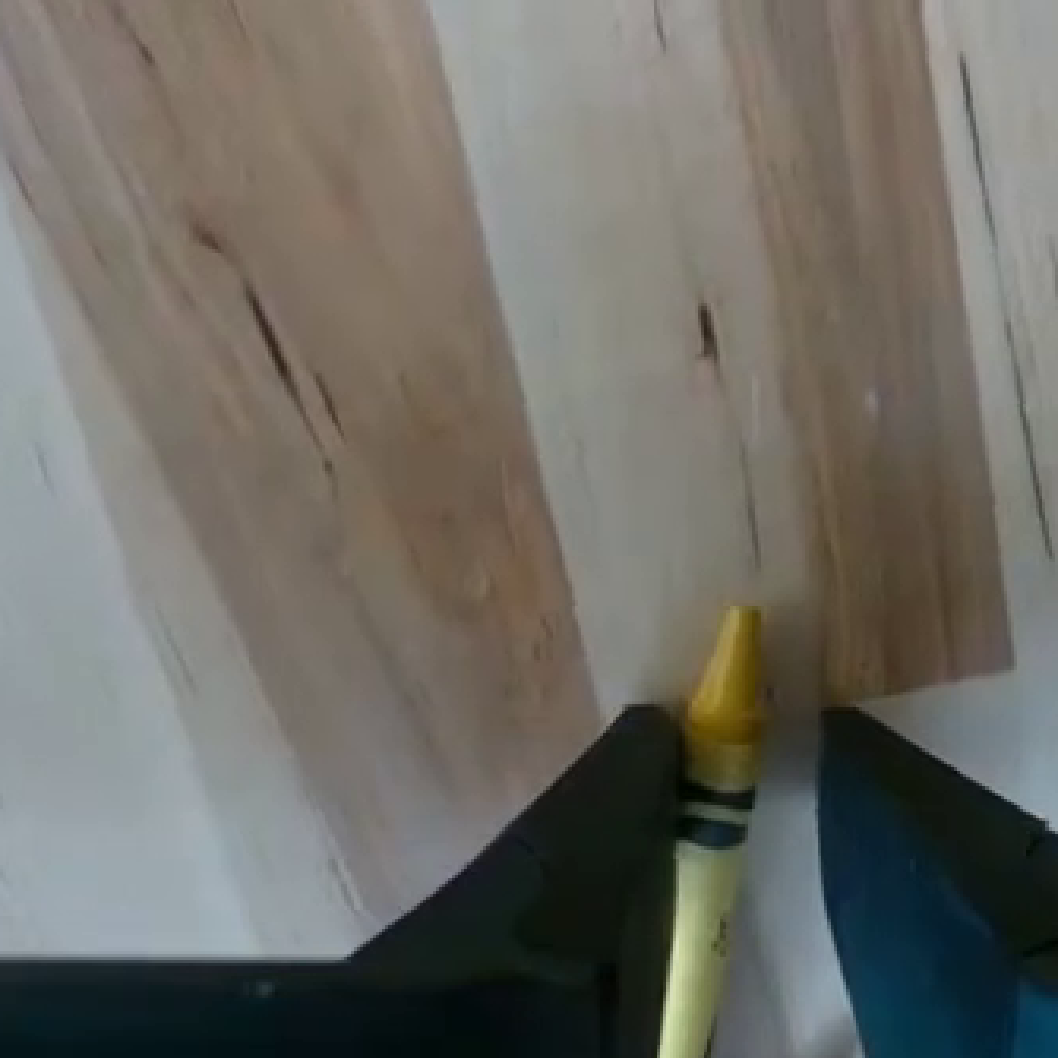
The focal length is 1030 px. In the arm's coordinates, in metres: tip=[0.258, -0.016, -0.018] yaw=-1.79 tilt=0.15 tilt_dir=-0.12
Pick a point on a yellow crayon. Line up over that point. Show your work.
Yellow crayon: pixel (718, 829)
Where the gripper would land: (755, 756)
Offset right in the image ~ -0.005 m
Offset up in the image ~ -0.004 m
Image right, in the arm's axes = (cos(yaw), sin(yaw)) = (cos(-1.79), sin(-1.79)) = (-0.217, -0.976)
Image up, in the arm's axes = (-sin(yaw), cos(yaw)) = (0.976, -0.217)
Move = offset right * image right + offset up * image up = -0.005 * (-0.217, -0.976) + (-0.004) * (0.976, -0.217) = (-0.003, 0.006) m
Goal = tip + move = (0.258, -0.016) + (-0.003, 0.006) = (0.255, -0.010) m
Length of the move = sqrt((-0.003)**2 + 0.006**2) = 0.007 m
Lined up before the move (within 0.02 m)? 0.007 < 0.02, so yes
